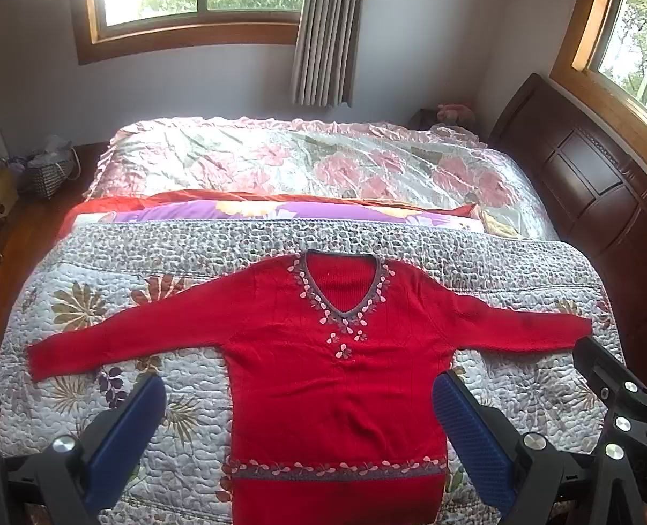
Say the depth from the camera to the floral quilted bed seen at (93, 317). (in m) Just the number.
0.571
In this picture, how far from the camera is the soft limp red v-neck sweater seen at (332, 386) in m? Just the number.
0.560
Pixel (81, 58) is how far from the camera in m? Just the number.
1.342
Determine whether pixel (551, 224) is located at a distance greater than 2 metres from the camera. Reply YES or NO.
NO.
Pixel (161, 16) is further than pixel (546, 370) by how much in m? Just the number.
0.761
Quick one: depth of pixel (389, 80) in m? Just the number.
1.833
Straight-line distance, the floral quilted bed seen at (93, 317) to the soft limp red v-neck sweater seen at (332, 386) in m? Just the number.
0.520
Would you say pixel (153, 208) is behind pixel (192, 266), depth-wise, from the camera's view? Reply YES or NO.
YES.
